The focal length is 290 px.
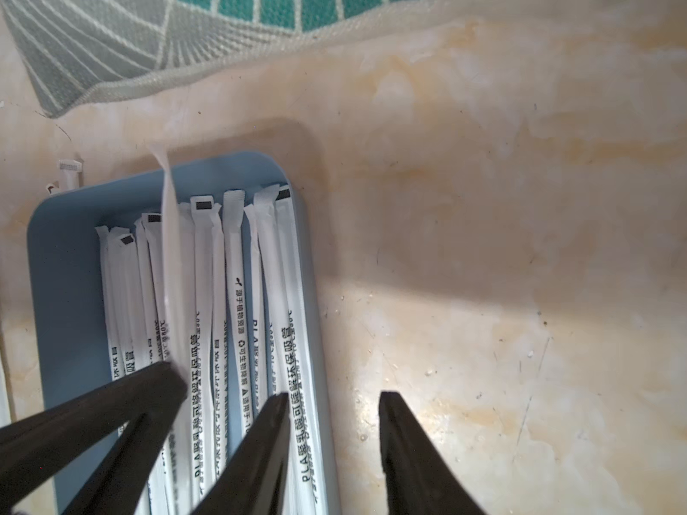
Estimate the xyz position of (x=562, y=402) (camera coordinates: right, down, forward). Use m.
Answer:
(0.116, 0.072, 0.161)

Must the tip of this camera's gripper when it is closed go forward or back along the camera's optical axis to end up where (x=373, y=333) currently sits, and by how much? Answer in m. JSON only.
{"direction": "forward", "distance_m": 0.082}

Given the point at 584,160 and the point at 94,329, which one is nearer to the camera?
the point at 584,160

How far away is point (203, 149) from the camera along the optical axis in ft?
0.65

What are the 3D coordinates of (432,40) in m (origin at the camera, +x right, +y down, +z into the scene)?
(0.052, -0.119, 0.170)

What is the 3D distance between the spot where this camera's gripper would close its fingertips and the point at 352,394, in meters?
0.09

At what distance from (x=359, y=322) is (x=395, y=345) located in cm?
2.5

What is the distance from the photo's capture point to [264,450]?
7.2cm

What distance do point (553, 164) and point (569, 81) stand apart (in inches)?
1.62

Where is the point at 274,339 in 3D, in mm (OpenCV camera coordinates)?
(-44, 49, 182)

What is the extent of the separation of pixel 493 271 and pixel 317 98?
145 mm

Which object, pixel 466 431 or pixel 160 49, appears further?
pixel 466 431

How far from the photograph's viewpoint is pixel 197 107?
200mm

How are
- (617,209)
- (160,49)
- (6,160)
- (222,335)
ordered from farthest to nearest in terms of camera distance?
(6,160)
(222,335)
(617,209)
(160,49)

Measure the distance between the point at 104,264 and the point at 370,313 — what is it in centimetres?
20.6

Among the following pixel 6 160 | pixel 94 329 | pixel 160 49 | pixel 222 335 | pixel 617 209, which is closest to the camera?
pixel 160 49

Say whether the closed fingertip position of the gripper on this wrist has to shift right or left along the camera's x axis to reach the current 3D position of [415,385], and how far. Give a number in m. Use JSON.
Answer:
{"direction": "right", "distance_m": 0.047}

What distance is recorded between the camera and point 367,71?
17.7cm

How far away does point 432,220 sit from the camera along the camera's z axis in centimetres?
17.2

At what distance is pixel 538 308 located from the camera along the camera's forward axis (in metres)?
0.16

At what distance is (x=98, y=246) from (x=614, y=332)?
1.121 ft

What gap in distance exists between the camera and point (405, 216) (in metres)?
0.17

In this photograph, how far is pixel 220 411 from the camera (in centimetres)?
19.3

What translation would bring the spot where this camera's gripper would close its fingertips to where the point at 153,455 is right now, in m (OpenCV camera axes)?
(-0.072, 0.024, 0.016)

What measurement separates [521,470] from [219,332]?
0.637 feet

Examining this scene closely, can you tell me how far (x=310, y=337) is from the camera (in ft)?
0.58

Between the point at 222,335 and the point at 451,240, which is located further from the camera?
the point at 222,335
